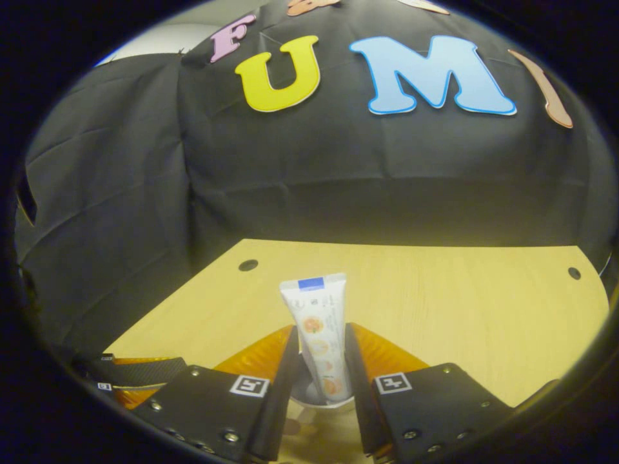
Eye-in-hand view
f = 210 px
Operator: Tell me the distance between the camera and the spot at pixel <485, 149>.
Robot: roughly 0.289 meters
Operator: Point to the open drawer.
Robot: I can't spot any open drawer.
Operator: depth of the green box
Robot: No green box in view, so I can't say.
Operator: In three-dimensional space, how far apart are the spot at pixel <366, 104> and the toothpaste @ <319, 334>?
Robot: roughly 0.526 meters
